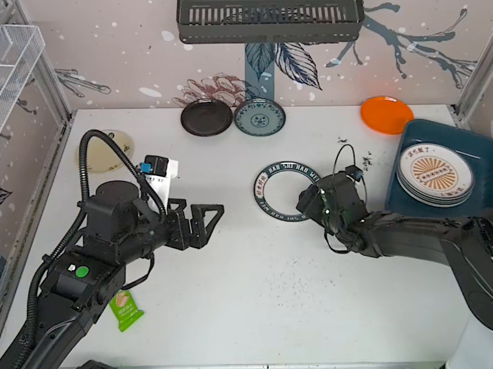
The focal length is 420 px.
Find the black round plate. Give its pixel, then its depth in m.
(205, 118), 1.302 m
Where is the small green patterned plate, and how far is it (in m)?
(256, 115), 1.211 m
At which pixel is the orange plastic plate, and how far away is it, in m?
(389, 115), 1.205 m
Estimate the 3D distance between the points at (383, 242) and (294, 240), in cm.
31.7
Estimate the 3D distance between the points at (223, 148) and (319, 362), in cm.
57.6
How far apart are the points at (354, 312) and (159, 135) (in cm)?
67.3
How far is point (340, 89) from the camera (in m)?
1.229
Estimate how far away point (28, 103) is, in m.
1.095
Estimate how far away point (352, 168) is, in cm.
89.4
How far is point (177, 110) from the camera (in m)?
1.245
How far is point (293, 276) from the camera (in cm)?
91.2
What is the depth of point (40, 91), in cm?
115.7
